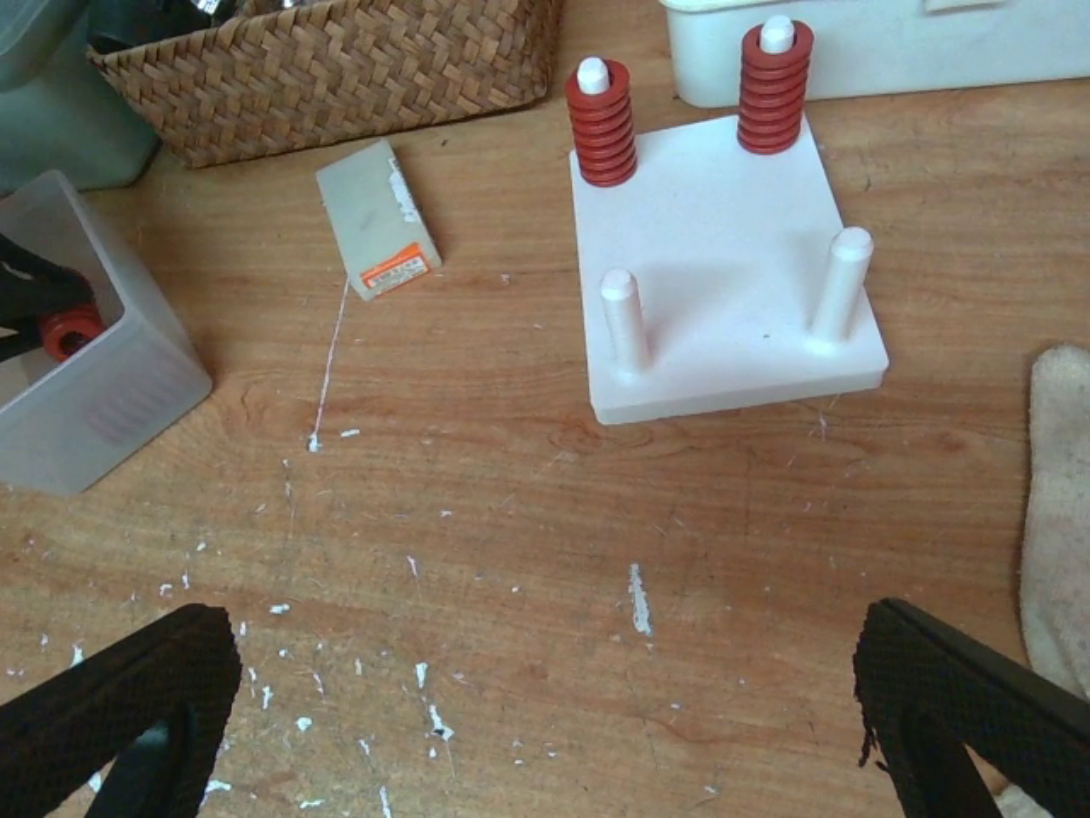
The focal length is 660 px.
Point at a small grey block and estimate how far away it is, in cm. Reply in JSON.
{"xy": [377, 222], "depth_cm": 35.8}
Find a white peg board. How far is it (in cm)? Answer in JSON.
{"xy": [724, 273], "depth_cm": 29.7}
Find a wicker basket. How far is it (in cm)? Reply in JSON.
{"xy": [322, 70], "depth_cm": 36.9}
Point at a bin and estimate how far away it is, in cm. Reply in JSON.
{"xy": [86, 358], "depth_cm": 28.8}
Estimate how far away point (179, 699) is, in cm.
8.2
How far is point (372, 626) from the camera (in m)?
0.274
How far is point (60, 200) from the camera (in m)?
0.359
